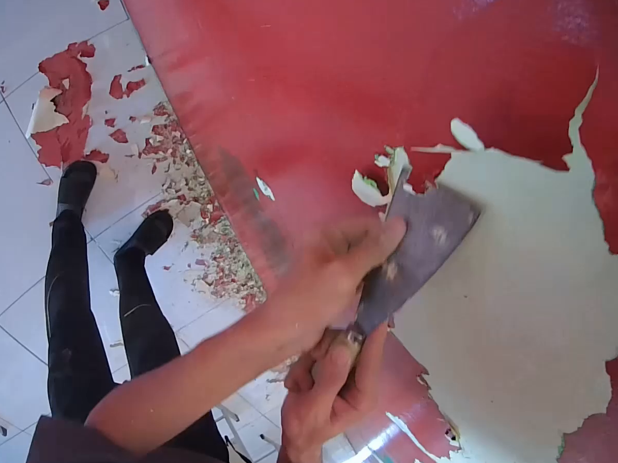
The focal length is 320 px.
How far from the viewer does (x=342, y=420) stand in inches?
8.48

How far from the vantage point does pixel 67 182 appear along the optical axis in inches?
30.71

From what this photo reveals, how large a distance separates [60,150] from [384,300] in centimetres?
100.9

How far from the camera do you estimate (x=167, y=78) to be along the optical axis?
32.76 inches

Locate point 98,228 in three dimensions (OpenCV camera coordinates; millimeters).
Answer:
(-722, -26, 922)

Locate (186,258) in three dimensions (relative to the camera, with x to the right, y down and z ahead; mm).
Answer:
(-485, 103, 1189)

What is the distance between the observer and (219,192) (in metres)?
1.097

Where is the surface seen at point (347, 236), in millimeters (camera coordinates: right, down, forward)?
(28, 4, 233)

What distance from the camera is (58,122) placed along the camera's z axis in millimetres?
689

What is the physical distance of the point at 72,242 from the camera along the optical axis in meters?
0.738

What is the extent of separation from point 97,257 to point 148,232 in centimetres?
21.9

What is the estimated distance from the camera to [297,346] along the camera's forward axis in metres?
0.219

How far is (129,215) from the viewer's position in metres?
0.985

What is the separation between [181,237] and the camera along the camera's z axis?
3.755 ft
